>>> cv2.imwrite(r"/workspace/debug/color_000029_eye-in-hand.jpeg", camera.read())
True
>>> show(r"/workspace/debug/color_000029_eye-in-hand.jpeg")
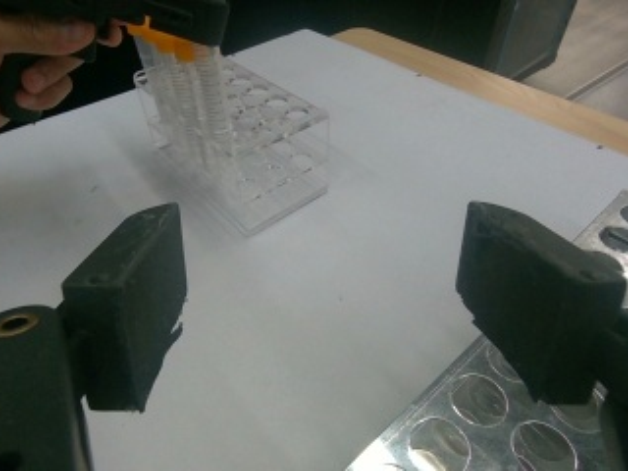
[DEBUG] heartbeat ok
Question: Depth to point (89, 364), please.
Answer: 70mm

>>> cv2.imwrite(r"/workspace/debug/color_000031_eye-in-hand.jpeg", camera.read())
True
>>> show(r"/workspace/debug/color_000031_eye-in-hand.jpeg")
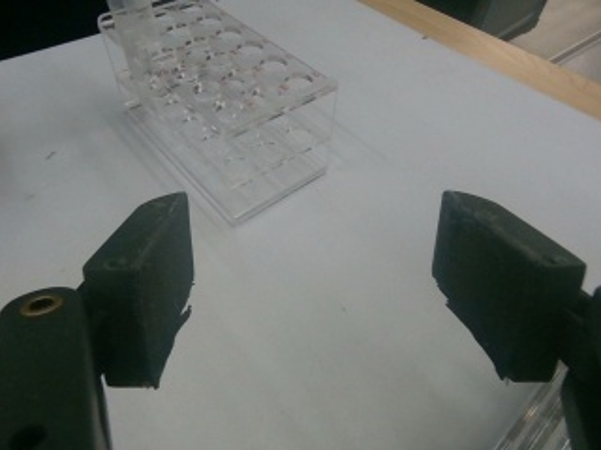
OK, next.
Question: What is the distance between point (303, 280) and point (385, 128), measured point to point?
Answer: 156mm

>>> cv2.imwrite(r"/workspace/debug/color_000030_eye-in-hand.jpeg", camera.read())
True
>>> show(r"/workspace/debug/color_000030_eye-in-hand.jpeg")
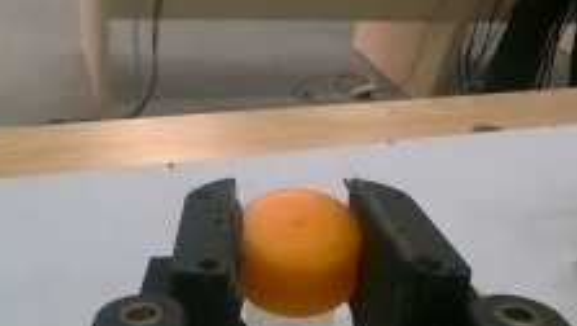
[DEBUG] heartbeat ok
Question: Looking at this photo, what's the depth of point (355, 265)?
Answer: 98mm

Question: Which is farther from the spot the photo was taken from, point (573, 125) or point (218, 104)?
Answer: Point (218, 104)

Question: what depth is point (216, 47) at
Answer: 2297mm

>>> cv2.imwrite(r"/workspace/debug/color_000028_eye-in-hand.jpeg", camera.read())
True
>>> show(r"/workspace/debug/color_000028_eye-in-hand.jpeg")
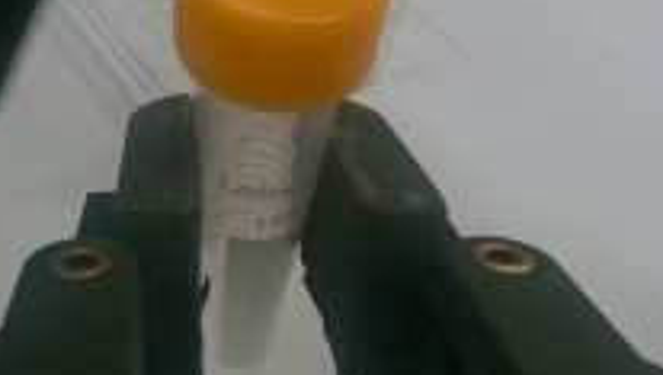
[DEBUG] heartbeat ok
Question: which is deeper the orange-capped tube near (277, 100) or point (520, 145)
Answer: Point (520, 145)

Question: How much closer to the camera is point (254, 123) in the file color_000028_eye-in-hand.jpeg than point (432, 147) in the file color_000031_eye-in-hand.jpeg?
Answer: 247mm

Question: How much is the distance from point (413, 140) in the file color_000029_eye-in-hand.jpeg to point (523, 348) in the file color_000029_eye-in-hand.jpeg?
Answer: 338mm

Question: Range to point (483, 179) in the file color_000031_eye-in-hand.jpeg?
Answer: 295mm

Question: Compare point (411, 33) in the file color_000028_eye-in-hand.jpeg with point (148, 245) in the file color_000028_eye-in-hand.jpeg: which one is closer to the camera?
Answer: Point (148, 245) in the file color_000028_eye-in-hand.jpeg

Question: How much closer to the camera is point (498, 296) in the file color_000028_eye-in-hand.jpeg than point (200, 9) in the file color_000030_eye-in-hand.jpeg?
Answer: 1526mm

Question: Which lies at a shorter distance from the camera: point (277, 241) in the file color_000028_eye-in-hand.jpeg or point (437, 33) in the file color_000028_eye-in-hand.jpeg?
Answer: Point (277, 241) in the file color_000028_eye-in-hand.jpeg

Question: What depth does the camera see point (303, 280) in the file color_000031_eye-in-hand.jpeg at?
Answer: 235mm

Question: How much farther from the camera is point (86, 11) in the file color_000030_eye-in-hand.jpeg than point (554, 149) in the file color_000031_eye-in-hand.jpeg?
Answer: 1562mm

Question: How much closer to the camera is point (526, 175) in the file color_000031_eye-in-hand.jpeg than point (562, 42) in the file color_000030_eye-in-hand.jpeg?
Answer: 1382mm

